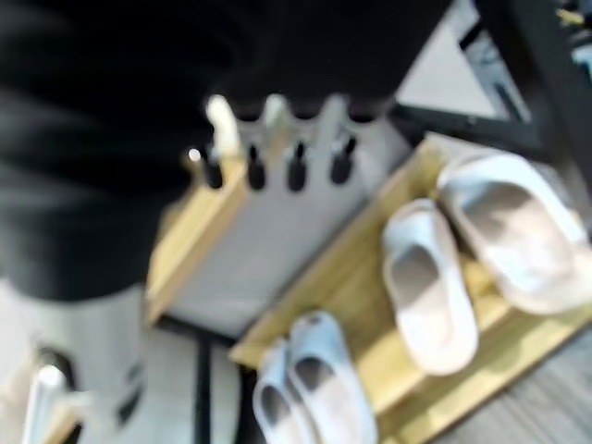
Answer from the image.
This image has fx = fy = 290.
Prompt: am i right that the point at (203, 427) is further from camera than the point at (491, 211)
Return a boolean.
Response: true

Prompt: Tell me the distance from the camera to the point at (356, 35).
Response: approximately 70 mm

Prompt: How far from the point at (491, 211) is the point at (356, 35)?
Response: approximately 389 mm

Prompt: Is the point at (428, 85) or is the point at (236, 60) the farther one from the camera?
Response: the point at (428, 85)

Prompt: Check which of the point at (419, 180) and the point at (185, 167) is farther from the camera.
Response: the point at (419, 180)

